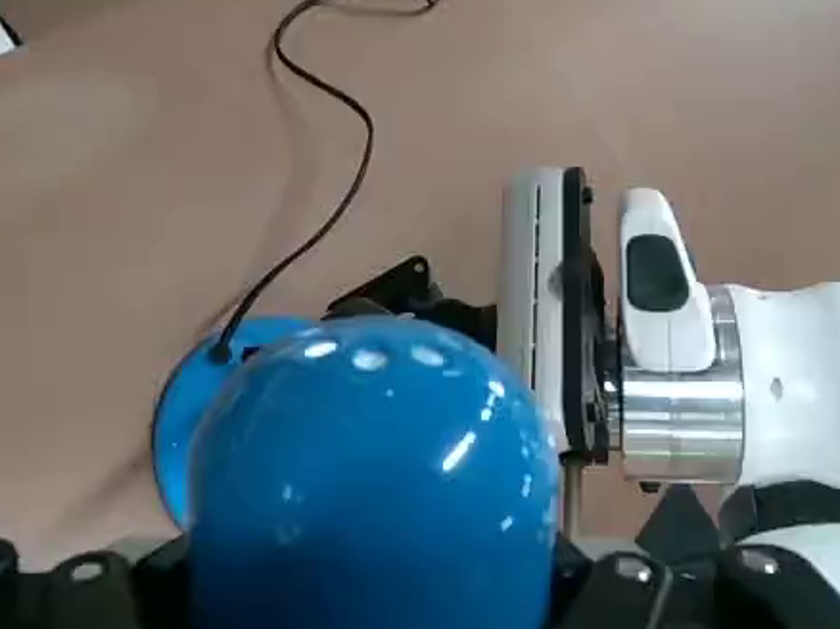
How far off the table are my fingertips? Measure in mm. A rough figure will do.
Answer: The tips are 275 millimetres up.
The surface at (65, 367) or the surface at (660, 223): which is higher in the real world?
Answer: It's the surface at (660, 223).
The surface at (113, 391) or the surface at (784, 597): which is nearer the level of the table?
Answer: It's the surface at (113, 391).
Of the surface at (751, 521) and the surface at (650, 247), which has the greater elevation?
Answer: The surface at (650, 247) is higher.
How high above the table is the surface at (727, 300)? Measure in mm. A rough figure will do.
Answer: Its height is 235 millimetres.
